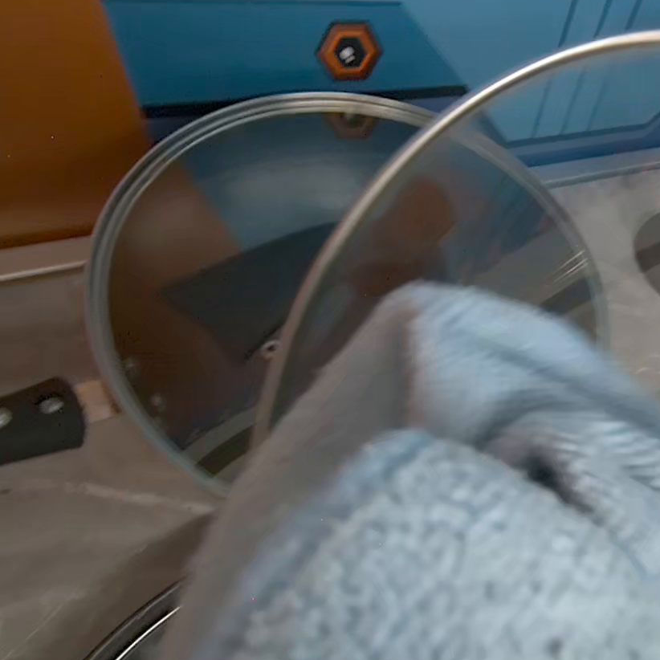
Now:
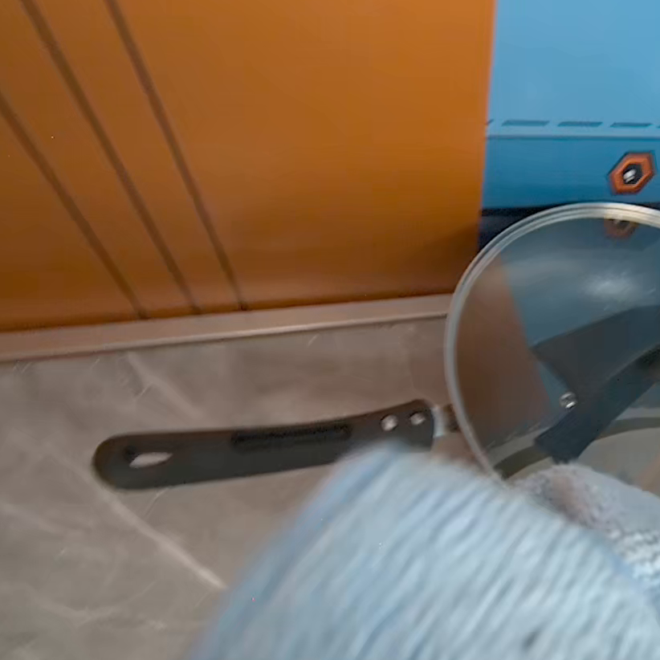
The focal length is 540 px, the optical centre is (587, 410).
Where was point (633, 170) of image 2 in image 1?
[350, 48]
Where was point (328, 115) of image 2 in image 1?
out of view
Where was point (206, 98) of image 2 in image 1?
out of view
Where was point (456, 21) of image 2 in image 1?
out of view
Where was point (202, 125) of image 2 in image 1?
out of view
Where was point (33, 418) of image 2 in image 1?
out of view
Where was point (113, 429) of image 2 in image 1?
out of view
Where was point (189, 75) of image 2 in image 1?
out of view
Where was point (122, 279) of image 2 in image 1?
out of view
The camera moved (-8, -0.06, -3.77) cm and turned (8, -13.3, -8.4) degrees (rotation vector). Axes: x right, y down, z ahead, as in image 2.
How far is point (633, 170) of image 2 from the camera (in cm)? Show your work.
Match in image 1: (350, 48)
Lens distortion: small, but non-square pixels can throw off triangulation
Estimated depth ≈ 47.9 cm
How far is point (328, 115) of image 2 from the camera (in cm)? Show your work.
Match in image 1: out of view, so can't triangulate
Estimated depth ≈ 35.9 cm
